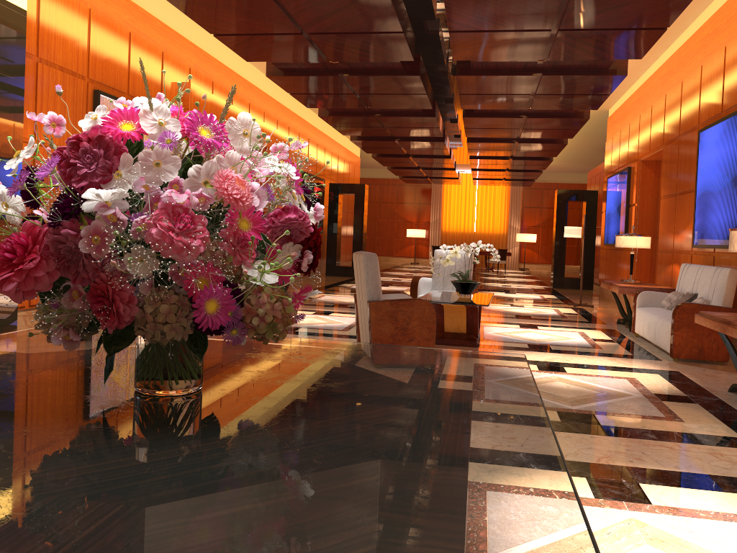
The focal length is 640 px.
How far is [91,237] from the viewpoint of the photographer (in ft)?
3.63

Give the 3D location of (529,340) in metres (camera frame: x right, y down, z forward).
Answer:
(1.81, 1.01, 7.19)

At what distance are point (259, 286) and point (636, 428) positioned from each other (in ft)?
11.0

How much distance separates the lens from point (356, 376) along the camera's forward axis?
1.58 m

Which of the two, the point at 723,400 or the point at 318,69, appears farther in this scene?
the point at 318,69

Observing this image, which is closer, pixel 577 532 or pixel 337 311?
pixel 577 532

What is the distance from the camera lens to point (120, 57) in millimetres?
7504

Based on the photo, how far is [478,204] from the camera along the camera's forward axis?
2772 cm

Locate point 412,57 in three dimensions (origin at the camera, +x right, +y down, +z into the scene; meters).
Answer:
(0.53, -2.34, 7.73)

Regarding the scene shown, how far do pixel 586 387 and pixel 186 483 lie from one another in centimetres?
456

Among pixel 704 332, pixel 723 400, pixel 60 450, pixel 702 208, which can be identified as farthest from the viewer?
pixel 702 208

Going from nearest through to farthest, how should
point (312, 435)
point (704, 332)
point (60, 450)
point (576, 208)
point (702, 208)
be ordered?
point (60, 450) < point (312, 435) < point (704, 332) < point (702, 208) < point (576, 208)

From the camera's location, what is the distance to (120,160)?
1138 millimetres

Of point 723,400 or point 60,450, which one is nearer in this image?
point 60,450

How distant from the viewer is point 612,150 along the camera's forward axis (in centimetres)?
1347

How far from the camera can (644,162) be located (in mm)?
11152

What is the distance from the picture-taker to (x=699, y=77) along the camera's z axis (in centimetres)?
809

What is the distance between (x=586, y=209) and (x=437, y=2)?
920cm

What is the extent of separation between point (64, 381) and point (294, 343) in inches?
29.6

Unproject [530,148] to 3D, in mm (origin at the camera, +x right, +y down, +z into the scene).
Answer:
(3718, -2353, 14675)

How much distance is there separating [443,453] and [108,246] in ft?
2.19

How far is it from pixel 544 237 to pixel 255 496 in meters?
27.6

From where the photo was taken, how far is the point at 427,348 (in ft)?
6.69
